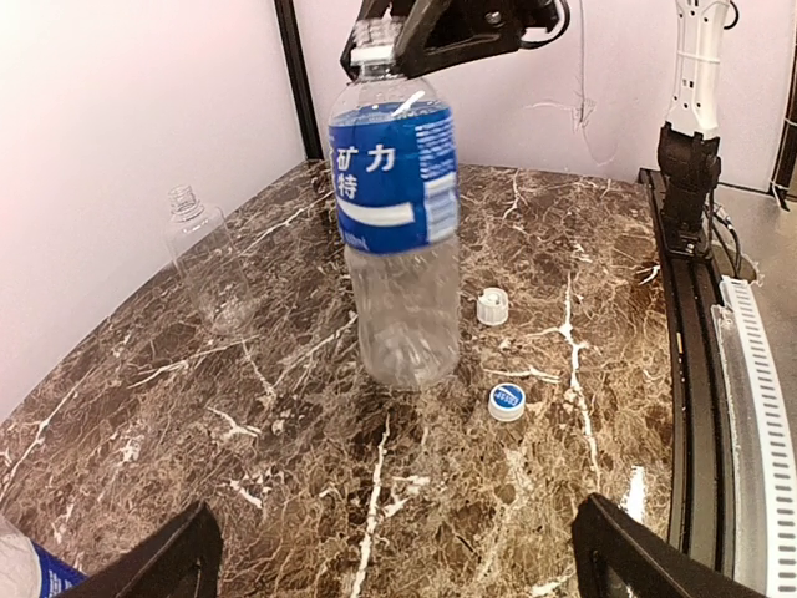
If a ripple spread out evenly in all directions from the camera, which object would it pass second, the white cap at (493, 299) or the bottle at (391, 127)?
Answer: The white cap.
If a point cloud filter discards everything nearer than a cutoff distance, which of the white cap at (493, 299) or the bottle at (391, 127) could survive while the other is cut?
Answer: The white cap.
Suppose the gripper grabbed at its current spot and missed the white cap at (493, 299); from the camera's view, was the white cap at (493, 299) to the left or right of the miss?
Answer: Right.
